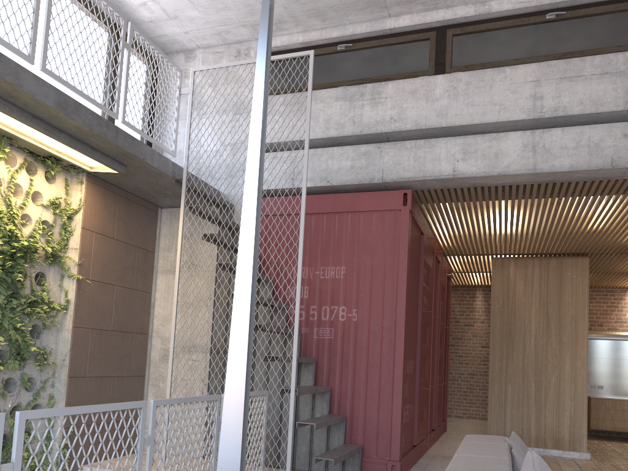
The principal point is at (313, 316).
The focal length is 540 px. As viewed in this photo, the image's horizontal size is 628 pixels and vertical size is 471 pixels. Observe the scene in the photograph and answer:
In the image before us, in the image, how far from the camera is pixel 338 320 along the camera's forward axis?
5943 millimetres

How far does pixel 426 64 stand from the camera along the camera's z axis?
5.87m

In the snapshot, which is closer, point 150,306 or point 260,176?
point 260,176

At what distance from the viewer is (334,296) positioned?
5.98 m

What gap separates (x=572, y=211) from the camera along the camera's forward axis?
663cm

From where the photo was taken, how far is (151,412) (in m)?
3.28

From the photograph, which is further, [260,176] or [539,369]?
[539,369]

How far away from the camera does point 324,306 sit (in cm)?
601

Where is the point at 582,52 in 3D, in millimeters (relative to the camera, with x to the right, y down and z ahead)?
(2658, -2611, 5316)

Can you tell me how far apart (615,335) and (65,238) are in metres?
10.7

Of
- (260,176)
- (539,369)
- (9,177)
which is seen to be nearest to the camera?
(260,176)

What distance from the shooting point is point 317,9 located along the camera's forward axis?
19.3ft

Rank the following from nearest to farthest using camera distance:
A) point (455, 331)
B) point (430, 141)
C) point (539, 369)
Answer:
1. point (430, 141)
2. point (539, 369)
3. point (455, 331)

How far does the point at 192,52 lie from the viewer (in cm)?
679

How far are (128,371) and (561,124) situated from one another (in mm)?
5348

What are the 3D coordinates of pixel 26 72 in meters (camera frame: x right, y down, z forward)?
(-2.04, -1.73, 3.81)

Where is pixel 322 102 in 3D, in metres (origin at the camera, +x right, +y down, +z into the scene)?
(0.09, -2.44, 6.13)

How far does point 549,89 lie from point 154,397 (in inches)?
215

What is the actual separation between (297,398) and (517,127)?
3668mm

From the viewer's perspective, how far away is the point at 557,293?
28.6 feet

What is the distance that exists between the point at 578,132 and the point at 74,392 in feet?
18.3

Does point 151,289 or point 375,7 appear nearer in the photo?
point 375,7

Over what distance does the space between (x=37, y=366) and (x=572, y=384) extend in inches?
298
